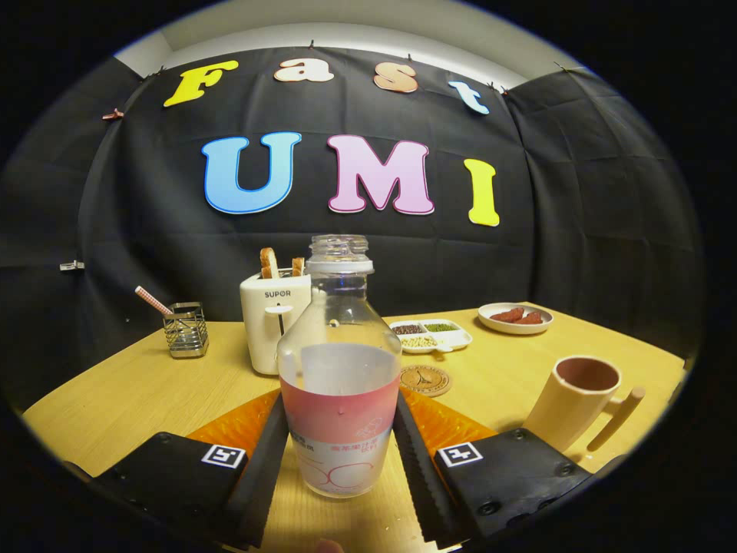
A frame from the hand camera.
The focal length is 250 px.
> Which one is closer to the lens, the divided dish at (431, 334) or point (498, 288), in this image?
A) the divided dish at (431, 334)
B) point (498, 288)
A
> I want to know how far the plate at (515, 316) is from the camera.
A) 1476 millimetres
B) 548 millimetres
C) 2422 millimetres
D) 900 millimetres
B
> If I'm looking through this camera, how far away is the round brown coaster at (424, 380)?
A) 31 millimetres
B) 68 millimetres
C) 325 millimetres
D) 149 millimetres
C
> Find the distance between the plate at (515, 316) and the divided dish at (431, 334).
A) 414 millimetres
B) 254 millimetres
B
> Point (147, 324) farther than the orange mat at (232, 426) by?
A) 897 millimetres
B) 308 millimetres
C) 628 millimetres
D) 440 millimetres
D
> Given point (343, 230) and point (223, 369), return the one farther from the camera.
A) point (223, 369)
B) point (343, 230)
B
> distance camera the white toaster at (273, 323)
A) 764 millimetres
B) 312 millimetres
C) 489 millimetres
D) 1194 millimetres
B
